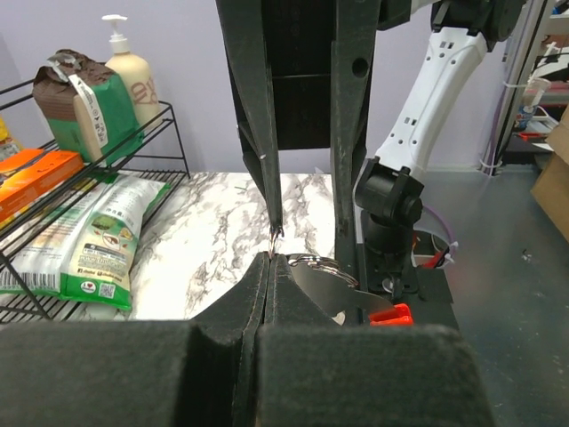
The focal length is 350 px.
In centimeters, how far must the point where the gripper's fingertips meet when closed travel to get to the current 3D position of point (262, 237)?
46.1

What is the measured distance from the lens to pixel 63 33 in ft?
2.322

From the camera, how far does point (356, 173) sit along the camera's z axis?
7.47 inches

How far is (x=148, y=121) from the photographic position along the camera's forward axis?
0.641m

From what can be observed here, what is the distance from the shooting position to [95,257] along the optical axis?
47.2 centimetres

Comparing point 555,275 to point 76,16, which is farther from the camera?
point 76,16

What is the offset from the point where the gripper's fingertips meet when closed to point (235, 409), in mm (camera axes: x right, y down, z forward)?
(-3, 15, -89)

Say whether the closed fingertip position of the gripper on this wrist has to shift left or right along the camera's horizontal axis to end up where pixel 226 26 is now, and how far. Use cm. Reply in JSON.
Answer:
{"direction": "left", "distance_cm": 2.2}

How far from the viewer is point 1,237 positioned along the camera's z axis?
1.280 feet

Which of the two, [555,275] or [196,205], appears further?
[196,205]

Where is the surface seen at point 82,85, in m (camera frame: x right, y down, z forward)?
(-0.284, -0.183, 0.477)

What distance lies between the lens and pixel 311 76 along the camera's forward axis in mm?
195

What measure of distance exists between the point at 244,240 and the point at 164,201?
220 mm

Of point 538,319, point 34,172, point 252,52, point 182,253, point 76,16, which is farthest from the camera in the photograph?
point 76,16

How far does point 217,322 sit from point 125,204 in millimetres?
523

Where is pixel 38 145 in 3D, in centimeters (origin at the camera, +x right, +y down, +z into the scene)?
(-57.0, -16.6, 79.1)

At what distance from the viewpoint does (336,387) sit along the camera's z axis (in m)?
0.029

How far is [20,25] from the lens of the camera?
70.8 cm

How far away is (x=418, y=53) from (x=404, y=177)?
0.354 m

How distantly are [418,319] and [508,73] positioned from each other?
513mm

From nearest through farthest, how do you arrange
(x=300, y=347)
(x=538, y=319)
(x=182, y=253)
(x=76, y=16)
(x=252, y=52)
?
(x=300, y=347), (x=252, y=52), (x=538, y=319), (x=182, y=253), (x=76, y=16)

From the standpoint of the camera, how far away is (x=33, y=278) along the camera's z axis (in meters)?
0.450

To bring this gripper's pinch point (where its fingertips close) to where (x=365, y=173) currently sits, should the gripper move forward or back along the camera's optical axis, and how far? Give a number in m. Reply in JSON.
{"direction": "forward", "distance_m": 0.341}

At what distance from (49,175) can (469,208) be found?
27.46 inches

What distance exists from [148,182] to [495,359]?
0.575 m

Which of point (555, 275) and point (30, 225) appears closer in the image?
point (30, 225)

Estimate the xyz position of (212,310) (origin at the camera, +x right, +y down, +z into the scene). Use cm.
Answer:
(-1.8, 2.3, 8.6)
